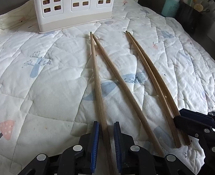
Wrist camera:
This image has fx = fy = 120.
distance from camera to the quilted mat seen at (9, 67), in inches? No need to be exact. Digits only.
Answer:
6
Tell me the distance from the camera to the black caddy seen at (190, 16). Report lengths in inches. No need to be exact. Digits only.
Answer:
13
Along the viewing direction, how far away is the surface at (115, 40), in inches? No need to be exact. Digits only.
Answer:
9
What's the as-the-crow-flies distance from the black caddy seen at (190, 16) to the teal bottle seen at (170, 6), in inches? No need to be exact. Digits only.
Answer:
4
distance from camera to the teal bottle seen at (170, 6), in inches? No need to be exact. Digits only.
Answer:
15
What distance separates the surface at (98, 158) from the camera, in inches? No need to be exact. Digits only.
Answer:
4
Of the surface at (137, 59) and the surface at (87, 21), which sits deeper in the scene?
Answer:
surface at (87, 21)
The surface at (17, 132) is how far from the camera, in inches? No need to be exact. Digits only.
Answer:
4
